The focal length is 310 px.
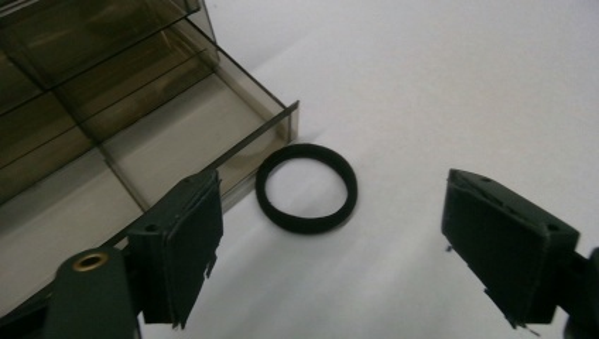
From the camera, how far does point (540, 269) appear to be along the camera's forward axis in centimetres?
6.0

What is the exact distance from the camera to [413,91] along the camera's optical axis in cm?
18.0

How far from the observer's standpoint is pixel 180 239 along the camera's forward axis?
67mm

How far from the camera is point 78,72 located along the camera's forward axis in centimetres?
13.0

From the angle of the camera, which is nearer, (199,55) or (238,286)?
(238,286)

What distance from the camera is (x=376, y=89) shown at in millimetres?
180

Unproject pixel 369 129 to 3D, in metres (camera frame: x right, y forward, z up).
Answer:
(0.038, 0.168, 0.022)

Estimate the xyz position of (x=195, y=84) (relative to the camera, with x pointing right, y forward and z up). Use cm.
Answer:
(-5.9, 17.5, 4.9)

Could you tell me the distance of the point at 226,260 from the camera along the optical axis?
0.445ft

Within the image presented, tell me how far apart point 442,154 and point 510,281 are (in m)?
0.104

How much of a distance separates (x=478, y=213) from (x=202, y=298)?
109mm

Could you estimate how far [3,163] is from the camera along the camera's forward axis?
0.441 ft

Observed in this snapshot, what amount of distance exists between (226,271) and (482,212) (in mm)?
102

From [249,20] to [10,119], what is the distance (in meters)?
0.143

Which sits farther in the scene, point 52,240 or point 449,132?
point 449,132

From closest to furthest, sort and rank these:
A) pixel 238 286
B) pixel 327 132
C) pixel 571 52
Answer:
pixel 238 286
pixel 327 132
pixel 571 52

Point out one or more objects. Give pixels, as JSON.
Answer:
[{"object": "black ring", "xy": [305, 188]}]

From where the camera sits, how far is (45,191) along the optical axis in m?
0.145
